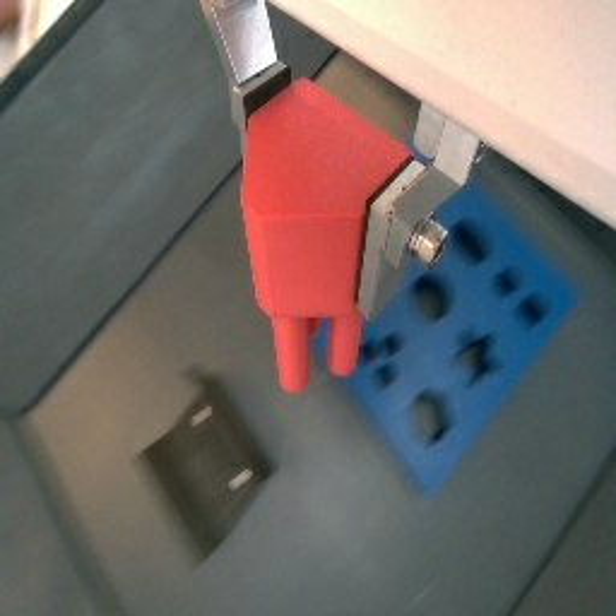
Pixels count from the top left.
Checking: how far is pixel x=210, y=217 from my camera right now in cm? Tell me briefly.
Estimated at 52.4 centimeters.
How far is pixel x=439, y=578 away from pixel x=181, y=381 in cm? Tell me briefly.
Around 35.0 centimeters.
What's the camera depth reading for pixel x=155, y=350 in cm? Tell me briefly.
Somewhere near 49.9 centimeters.
Would you say pixel x=439, y=578 sits under 20 centimeters away from the camera?
No
Give the 3D distance separating pixel x=210, y=217 and pixel x=316, y=157. Measure in cm. Answer in a sentence.
The distance is about 42.8 centimeters.
